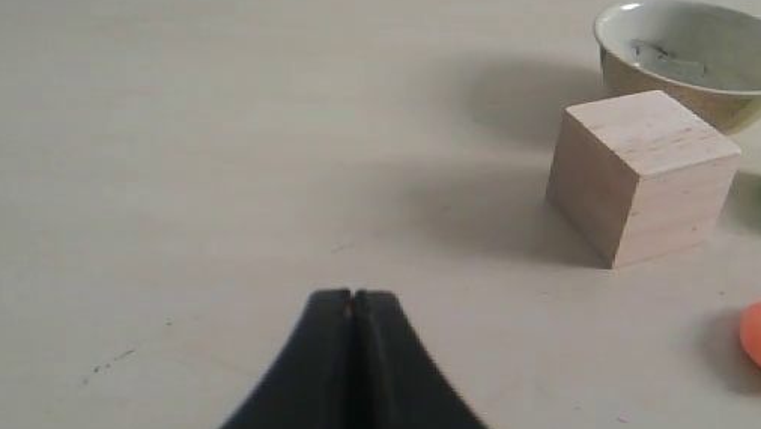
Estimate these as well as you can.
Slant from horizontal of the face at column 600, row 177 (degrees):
89
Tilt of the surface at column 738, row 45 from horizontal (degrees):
69
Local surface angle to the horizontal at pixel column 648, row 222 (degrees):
89
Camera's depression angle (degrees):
41
